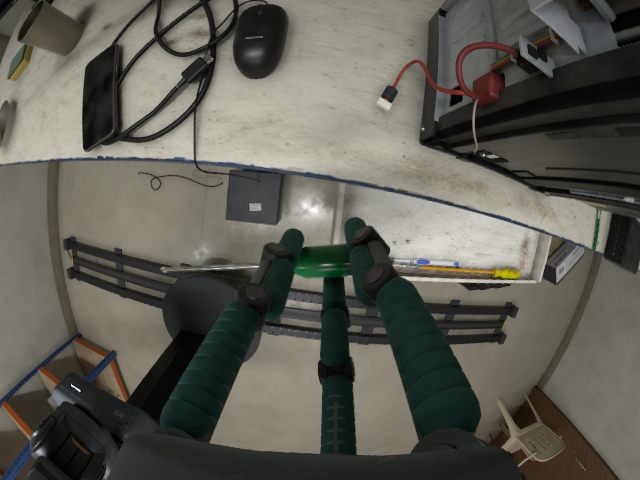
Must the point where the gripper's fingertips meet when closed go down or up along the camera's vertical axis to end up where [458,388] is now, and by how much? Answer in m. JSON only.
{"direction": "down", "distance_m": 0.020}

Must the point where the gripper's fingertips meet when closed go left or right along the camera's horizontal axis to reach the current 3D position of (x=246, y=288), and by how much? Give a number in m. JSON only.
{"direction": "left", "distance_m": 0.035}

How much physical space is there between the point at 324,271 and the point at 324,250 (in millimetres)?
14

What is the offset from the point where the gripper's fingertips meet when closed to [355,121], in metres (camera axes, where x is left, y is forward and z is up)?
(-0.035, 0.084, 0.144)

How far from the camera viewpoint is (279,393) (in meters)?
1.258

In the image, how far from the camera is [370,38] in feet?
0.740

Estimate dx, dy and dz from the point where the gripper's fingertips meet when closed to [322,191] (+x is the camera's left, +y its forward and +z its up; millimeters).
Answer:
(-6, 847, 214)

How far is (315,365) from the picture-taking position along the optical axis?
3.978ft

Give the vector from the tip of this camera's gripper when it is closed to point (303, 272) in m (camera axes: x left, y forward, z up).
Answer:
(0.016, -0.001, -0.011)

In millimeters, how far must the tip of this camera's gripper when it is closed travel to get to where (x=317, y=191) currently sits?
873

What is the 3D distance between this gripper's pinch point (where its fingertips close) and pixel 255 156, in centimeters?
15.7

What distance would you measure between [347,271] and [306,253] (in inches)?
1.19

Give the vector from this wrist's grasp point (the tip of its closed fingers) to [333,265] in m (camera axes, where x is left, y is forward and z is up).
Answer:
(-0.004, -0.005, -0.005)

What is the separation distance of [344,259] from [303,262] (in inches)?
1.08

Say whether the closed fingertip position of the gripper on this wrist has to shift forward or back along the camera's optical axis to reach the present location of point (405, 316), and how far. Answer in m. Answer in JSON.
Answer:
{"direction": "back", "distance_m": 0.100}

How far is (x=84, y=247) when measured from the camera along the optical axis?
3.210 ft

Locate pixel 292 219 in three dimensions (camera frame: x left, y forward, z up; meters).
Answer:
(0.117, 1.035, 0.087)

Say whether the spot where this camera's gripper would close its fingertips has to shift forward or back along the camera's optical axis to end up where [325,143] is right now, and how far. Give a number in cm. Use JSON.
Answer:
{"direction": "forward", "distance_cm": 8.9}

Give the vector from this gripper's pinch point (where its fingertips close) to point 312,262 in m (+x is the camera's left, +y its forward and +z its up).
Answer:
(0.010, -0.003, -0.003)

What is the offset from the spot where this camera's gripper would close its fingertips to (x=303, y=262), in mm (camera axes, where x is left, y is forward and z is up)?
(16, -2, -4)
